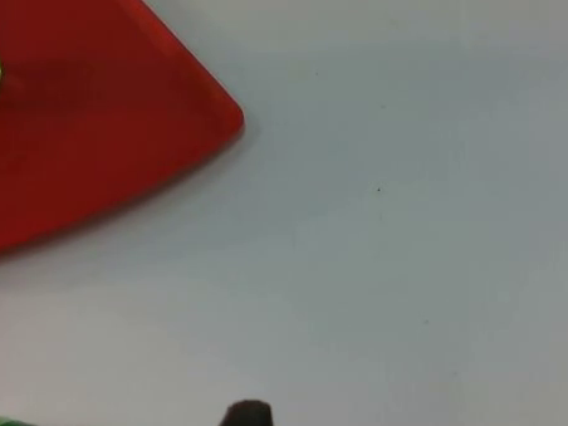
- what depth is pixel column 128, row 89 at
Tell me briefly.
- Around 614 mm.
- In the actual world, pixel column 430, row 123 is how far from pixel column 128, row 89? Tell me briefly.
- My estimate is 237 mm.
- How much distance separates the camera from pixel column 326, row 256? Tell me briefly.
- About 490 mm from the camera.
